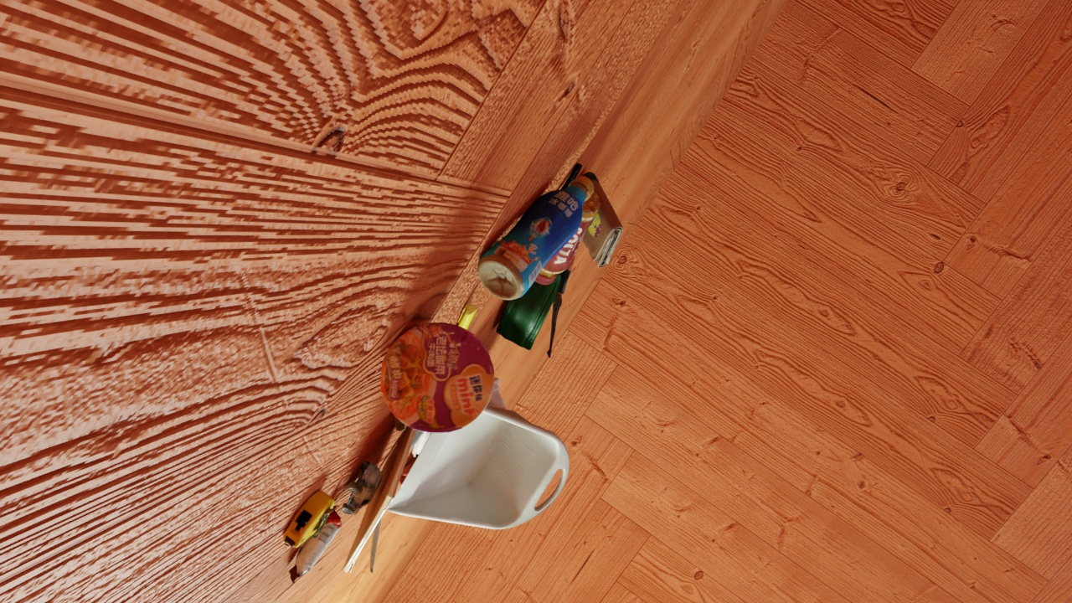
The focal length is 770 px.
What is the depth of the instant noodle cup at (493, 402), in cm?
133.9
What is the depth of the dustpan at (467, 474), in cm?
126.2
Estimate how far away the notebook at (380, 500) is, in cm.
100.2
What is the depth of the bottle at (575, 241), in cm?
113.2
